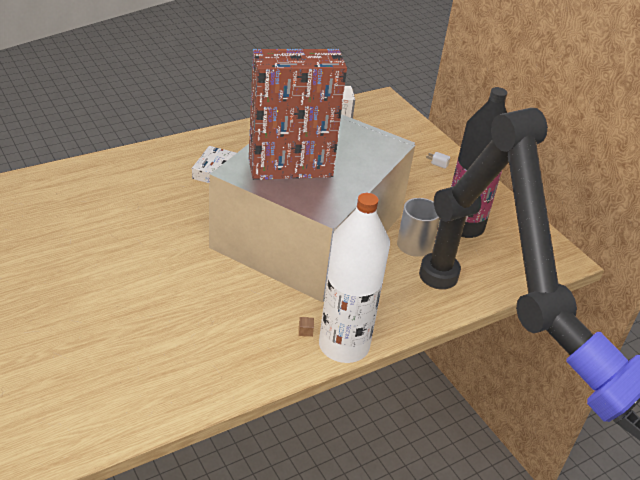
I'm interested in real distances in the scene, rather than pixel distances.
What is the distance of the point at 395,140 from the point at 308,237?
310mm

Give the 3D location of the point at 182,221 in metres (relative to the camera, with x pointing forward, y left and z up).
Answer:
(1.595, 0.270, 0.036)

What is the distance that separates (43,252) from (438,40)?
3.229 m

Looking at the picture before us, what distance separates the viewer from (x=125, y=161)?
172.9cm

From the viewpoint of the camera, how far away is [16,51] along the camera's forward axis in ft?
12.523

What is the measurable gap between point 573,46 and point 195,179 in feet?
2.786

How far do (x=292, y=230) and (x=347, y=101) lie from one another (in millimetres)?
520

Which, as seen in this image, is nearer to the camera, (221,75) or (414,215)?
(414,215)

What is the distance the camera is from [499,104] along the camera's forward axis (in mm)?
1471

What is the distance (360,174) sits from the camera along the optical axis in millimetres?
1474

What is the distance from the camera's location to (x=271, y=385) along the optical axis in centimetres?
130.4

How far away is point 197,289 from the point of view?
4.774ft

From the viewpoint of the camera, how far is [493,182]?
1557 mm

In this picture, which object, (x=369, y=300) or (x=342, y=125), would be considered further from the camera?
(x=342, y=125)

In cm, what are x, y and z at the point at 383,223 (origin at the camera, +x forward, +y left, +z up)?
(158.6, -12.4, 3.2)

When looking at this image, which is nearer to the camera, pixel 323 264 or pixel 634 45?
pixel 323 264

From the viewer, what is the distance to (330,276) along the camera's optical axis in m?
1.267
